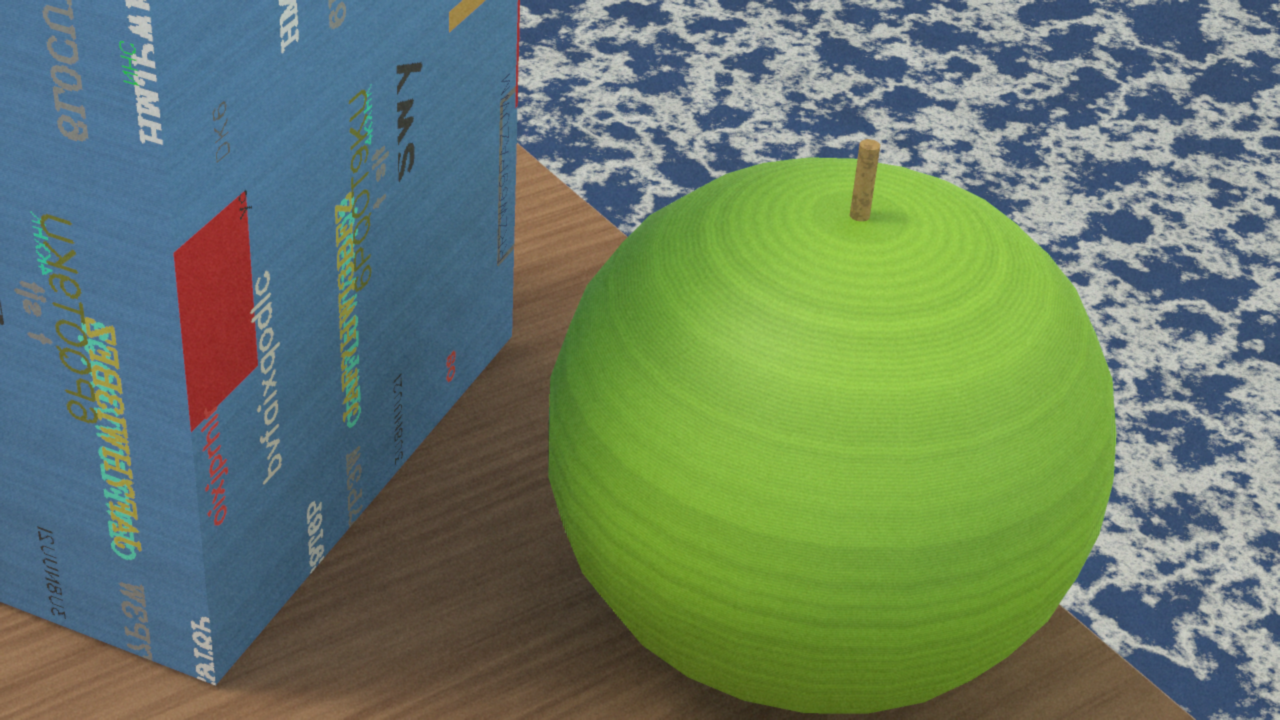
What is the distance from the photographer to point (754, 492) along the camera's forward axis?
23.7 cm

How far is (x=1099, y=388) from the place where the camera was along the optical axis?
0.255m

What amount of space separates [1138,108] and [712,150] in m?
0.486

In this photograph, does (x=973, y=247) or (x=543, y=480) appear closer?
(x=973, y=247)

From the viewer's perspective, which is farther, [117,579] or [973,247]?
[117,579]

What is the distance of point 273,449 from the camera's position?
270 mm

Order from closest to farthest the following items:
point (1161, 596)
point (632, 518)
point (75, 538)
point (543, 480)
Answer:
point (632, 518) → point (75, 538) → point (543, 480) → point (1161, 596)

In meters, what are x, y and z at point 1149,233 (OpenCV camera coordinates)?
(0.506, -0.126, 2.035)

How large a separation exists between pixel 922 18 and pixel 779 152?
0.361 metres

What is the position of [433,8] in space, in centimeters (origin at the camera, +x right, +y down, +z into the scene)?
(-2.8, -4.7, 27.6)

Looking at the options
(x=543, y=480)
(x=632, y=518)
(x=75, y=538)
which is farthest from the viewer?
(x=543, y=480)

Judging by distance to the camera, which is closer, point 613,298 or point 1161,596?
point 613,298

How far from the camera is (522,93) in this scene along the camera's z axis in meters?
2.182

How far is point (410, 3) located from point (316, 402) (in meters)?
0.055

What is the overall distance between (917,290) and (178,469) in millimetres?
93

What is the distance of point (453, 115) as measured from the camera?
293mm

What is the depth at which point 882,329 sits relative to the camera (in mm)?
239

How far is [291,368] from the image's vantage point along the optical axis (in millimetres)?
268

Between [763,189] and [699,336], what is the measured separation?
26 mm

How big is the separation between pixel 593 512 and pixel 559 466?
0.035 ft

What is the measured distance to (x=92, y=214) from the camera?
23.4 cm

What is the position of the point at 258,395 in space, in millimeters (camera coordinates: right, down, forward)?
(-49, 5, 262)

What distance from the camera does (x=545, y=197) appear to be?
1.233 feet
